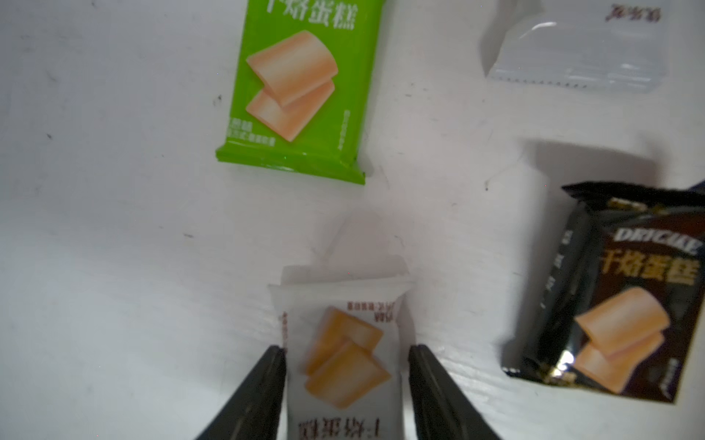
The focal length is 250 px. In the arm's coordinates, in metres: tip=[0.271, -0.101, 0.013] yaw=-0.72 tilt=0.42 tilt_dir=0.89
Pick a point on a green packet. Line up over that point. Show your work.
Green packet: at (309, 41)
Where the gripper would land: (349, 355)
Gap right in the image ≈ -0.013 m
Gap up in the image ≈ 0.104 m
Image right, in the arm's axes = (cos(yaw), sin(yaw)) = (cos(-0.72), sin(-0.72)) = (0.752, -0.659)
Image up, in the arm's axes = (-sin(yaw), cos(yaw)) = (0.659, 0.752)
Move = gap right * image right + gap up * image up = -0.013 * (0.752, -0.659) + 0.104 * (0.659, 0.752) = (0.059, 0.087) m
Goal = tip + move = (0.271, -0.101) + (0.059, 0.087) = (0.330, -0.014) m
Length of the move = sqrt(0.059^2 + 0.087^2) = 0.105 m
Lined up before the move (within 0.02 m)? 0.105 >= 0.02, so no
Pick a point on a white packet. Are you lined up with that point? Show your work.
White packet: at (341, 338)
Where the gripper would land: (349, 355)
Gap right in the image ≈ -0.003 m
Gap up in the image ≈ 0.014 m
Image right, in the arm's axes = (cos(yaw), sin(yaw)) = (cos(-0.72), sin(-0.72)) = (0.752, -0.659)
Image up, in the arm's axes = (-sin(yaw), cos(yaw)) = (0.659, 0.752)
Move = gap right * image right + gap up * image up = -0.003 * (0.752, -0.659) + 0.014 * (0.659, 0.752) = (0.007, 0.013) m
Goal = tip + move = (0.271, -0.101) + (0.007, 0.013) = (0.278, -0.088) m
Length of the move = sqrt(0.007^2 + 0.013^2) = 0.015 m
Lined up (within 0.02 m)? 0.015 < 0.02, so yes
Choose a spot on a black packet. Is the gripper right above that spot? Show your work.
Black packet: at (613, 330)
Where the gripper would land: (349, 355)
Gap right in the image ≈ 0.083 m
Gap up in the image ≈ 0.017 m
Image right, in the arm's axes = (cos(yaw), sin(yaw)) = (cos(-0.72), sin(-0.72)) = (0.752, -0.659)
Image up, in the arm's axes = (-sin(yaw), cos(yaw)) = (0.659, 0.752)
Move = gap right * image right + gap up * image up = 0.083 * (0.752, -0.659) + 0.017 * (0.659, 0.752) = (0.074, -0.042) m
Goal = tip + move = (0.271, -0.101) + (0.074, -0.042) = (0.345, -0.143) m
Length of the move = sqrt(0.074^2 + (-0.042)^2) = 0.085 m
Lined up (within 0.02 m)? 0.085 >= 0.02, so no
